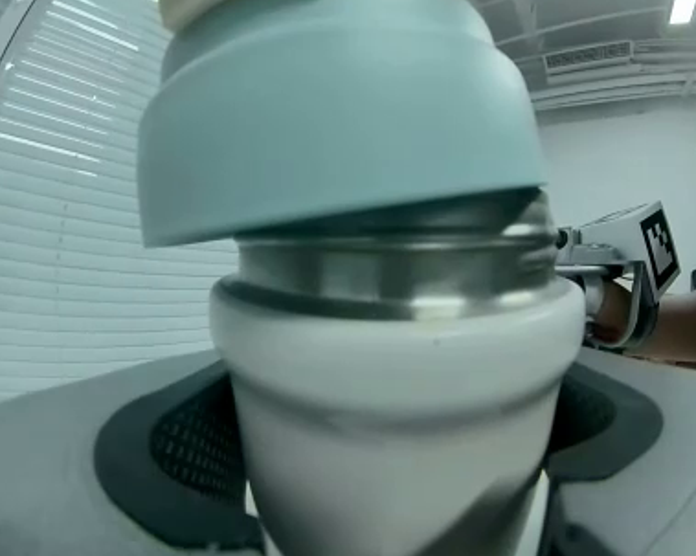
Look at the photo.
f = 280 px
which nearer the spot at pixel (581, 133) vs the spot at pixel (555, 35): spot at pixel (555, 35)
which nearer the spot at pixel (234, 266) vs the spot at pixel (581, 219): spot at pixel (234, 266)
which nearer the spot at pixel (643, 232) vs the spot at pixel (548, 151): spot at pixel (643, 232)
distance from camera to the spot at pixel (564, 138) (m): 2.19
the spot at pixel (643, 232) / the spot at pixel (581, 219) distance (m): 2.96
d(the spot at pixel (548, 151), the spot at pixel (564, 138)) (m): 0.25
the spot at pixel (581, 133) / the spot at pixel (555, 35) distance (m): 1.09
